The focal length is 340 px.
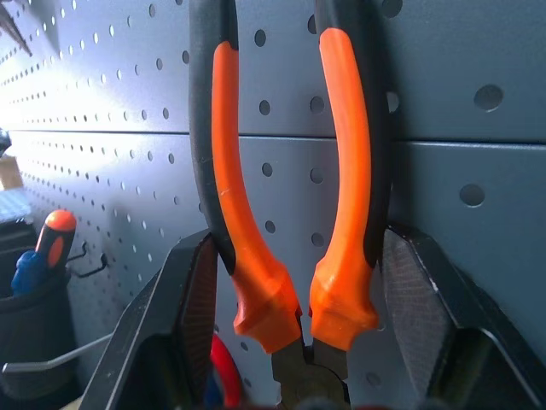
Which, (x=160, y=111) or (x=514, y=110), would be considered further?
(x=160, y=111)

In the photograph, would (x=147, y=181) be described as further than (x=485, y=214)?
Yes

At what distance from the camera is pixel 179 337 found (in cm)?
6.3

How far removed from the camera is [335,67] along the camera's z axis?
79 mm

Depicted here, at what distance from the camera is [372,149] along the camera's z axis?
0.273ft

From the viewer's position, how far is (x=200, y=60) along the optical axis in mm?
82

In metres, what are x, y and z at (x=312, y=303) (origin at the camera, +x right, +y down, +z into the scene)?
(0.012, 0.027, 0.091)

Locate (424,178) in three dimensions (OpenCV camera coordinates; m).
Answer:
(0.043, -0.007, 0.091)

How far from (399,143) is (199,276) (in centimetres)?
6.4

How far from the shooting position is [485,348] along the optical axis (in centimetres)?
6.1

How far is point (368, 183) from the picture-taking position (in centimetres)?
8.4

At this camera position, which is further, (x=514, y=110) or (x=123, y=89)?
(x=123, y=89)

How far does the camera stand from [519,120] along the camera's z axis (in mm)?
76

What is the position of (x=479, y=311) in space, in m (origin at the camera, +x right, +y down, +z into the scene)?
(0.040, 0.020, 0.063)

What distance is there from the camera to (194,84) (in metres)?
0.084

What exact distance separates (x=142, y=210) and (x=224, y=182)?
6.30 inches

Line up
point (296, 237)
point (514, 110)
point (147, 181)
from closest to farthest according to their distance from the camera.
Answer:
point (514, 110)
point (296, 237)
point (147, 181)

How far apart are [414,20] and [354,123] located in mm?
31

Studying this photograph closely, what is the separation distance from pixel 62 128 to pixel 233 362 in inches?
10.55

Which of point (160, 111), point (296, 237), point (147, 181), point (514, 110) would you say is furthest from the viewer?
point (147, 181)

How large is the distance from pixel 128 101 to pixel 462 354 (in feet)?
0.679

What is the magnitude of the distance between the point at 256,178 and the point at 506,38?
0.093 metres

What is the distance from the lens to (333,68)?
8.4cm
